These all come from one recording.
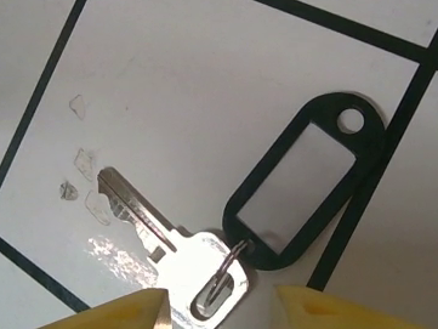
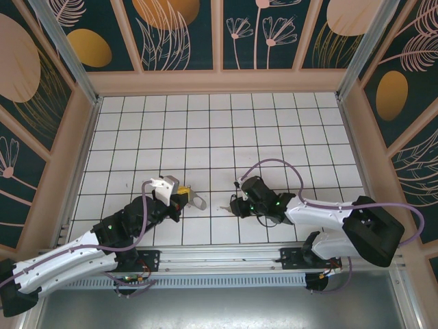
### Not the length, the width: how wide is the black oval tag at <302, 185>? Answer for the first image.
approx. 2.2 cm

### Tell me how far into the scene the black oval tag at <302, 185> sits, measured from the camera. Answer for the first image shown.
approx. 11.7 cm

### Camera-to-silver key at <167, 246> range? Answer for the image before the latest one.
approx. 12.8 cm

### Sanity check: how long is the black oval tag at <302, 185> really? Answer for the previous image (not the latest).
approx. 4.9 cm

